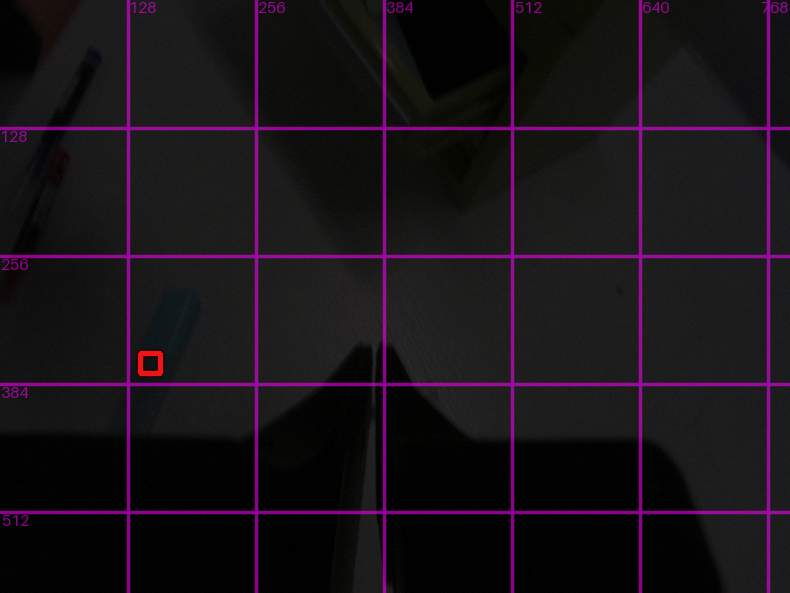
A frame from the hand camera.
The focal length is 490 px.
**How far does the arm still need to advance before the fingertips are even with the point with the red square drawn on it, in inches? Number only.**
3.1

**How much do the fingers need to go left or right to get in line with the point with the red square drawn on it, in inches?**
left: 5.8

